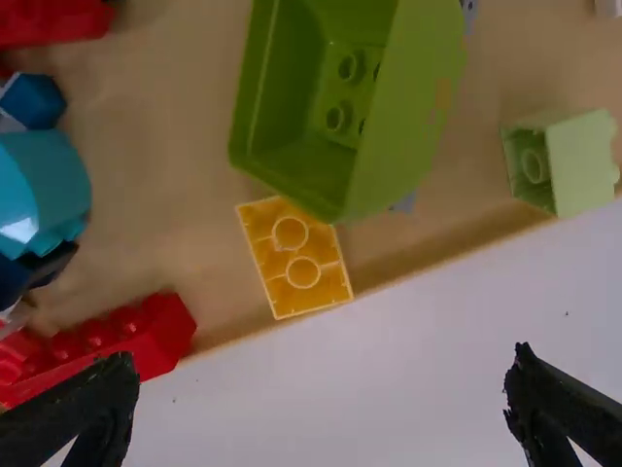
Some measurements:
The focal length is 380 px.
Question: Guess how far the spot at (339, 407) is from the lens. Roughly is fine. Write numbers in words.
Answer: twenty centimetres

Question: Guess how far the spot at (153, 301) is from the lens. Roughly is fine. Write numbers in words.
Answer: seventeen centimetres

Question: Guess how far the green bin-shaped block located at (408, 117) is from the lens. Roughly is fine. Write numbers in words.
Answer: ten centimetres

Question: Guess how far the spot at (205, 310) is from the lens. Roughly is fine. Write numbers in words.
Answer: eighteen centimetres

